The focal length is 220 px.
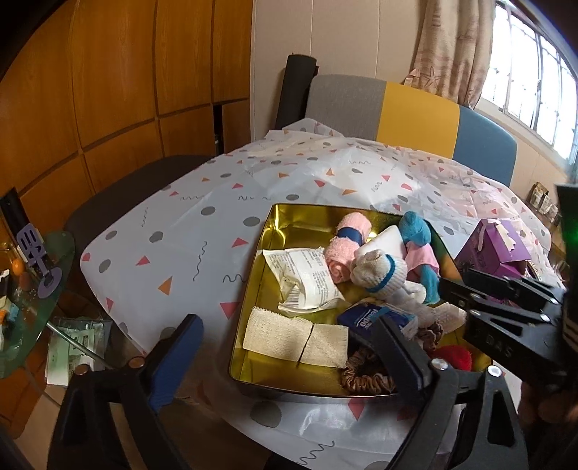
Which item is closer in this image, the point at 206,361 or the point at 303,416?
the point at 303,416

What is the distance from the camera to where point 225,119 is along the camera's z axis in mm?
1123

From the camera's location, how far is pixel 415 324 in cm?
18.5

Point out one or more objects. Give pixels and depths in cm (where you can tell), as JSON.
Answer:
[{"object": "white packet", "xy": [307, 278], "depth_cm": 25.0}, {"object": "blue tissue pack", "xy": [369, 318], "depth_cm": 20.7}, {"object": "chair", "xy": [415, 112], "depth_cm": 74.2}, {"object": "white-grey sock", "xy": [379, 273], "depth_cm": 22.0}, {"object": "brown scrunchie", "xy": [365, 376], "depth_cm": 18.1}, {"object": "glass side table", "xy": [36, 289]}]

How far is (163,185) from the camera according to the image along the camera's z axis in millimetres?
544

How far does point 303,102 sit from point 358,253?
1098 millimetres

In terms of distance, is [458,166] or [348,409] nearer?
[348,409]

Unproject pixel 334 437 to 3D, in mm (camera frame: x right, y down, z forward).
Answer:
(45, 178, 155)

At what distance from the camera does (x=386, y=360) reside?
87mm

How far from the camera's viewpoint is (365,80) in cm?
78.8

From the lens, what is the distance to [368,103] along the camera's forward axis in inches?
32.51

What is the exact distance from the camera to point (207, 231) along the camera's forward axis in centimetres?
38.1

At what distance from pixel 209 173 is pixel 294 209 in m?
0.361

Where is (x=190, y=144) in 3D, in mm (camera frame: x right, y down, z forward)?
(-506, -569, 987)

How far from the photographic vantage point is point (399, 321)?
7.32 inches

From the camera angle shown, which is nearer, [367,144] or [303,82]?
[367,144]

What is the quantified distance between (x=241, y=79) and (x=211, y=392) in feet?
5.144

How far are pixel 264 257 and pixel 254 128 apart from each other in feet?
4.719
